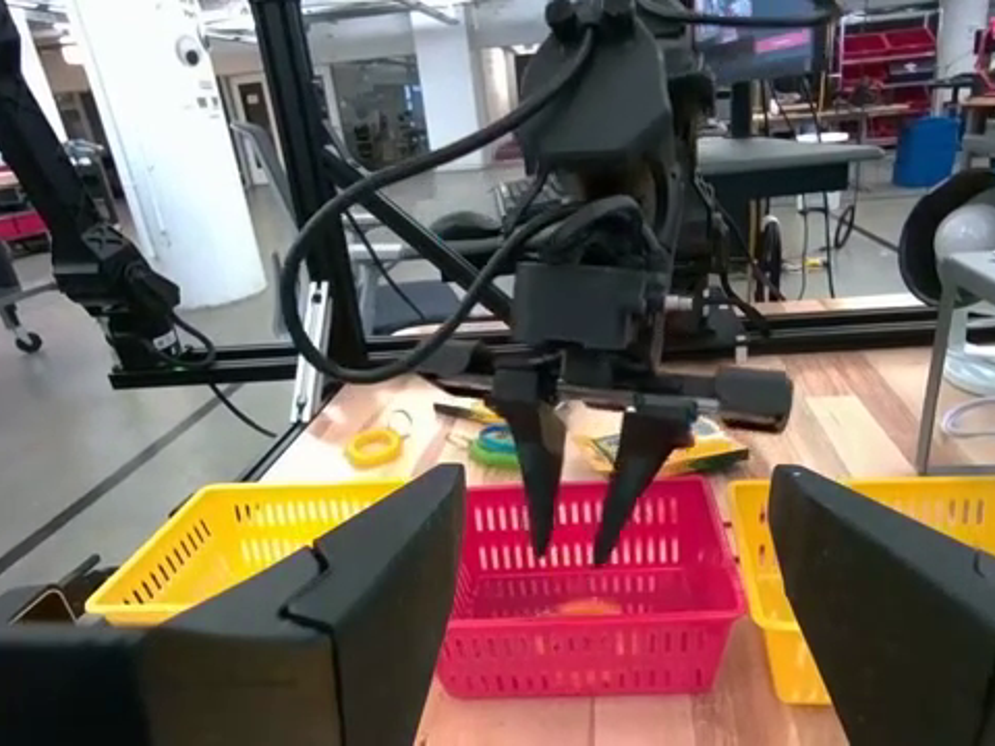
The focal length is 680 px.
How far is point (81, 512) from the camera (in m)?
2.109
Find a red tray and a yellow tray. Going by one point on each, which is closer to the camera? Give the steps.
Red tray: pixel (523, 651), depth ≈ 29.5 cm
Yellow tray: pixel (989, 510), depth ≈ 35.0 cm
Depths: 29.5 < 35.0
Closer to the camera: red tray
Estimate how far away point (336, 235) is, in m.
0.681
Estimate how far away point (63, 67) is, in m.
3.847
